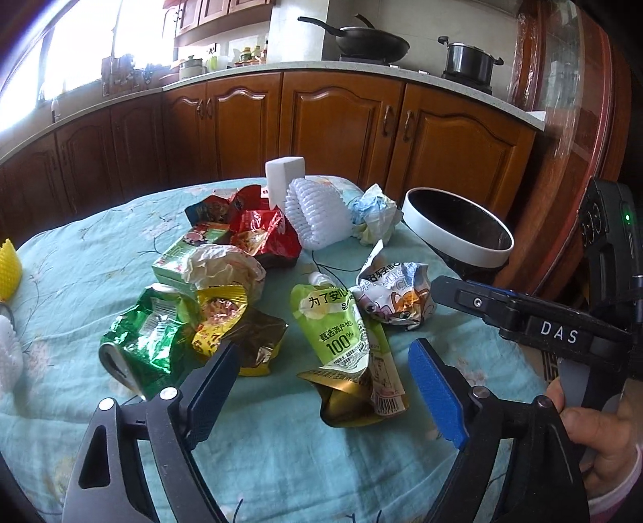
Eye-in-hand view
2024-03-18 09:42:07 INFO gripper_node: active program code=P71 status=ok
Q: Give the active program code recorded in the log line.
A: P71
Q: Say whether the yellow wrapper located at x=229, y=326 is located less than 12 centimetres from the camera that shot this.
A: no
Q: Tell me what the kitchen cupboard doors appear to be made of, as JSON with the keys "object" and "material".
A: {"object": "cupboard doors", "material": "wood"}
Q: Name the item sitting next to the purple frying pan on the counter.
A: A metal pot, but the pan is black.
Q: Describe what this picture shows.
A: Crumpled wrappers, bubble wrap and other litter lie on a flowered cloth in a kitchen, with black gripper jaws in the foreground and a hand at the right.
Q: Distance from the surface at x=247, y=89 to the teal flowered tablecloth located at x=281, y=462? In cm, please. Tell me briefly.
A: Approximately 116.8 centimetres.
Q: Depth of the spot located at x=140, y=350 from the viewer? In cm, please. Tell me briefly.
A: 13.9 centimetres.
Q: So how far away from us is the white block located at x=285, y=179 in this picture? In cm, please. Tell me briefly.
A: About 28.5 centimetres from the camera.
